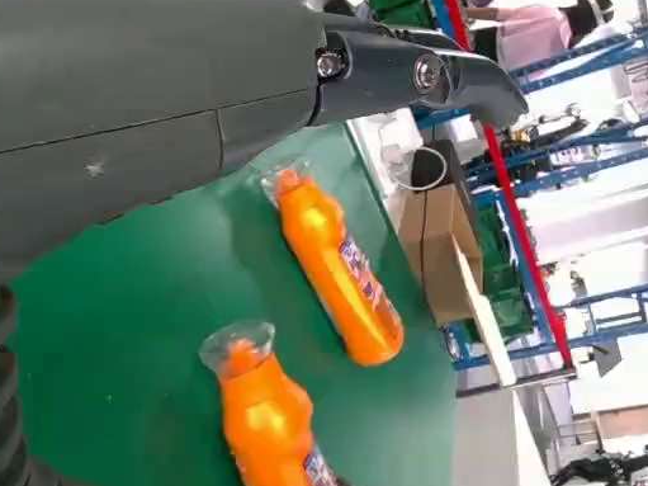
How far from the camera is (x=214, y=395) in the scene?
0.473 meters

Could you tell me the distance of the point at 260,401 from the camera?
0.430m

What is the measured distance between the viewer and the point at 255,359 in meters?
0.435

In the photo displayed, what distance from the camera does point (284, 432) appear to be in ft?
1.401

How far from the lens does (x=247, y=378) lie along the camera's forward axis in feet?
1.417

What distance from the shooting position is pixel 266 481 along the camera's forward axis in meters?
0.425

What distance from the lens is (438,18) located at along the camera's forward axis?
2.267m
